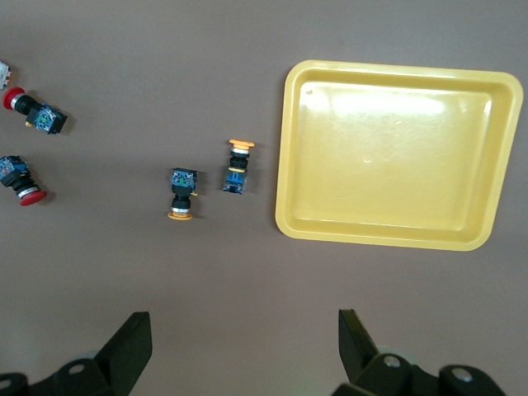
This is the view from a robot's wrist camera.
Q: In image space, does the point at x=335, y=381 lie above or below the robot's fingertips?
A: below
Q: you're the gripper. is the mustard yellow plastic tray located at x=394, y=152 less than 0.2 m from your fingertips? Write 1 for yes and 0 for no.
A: 0
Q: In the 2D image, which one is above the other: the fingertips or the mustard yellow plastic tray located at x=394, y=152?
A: the mustard yellow plastic tray located at x=394, y=152
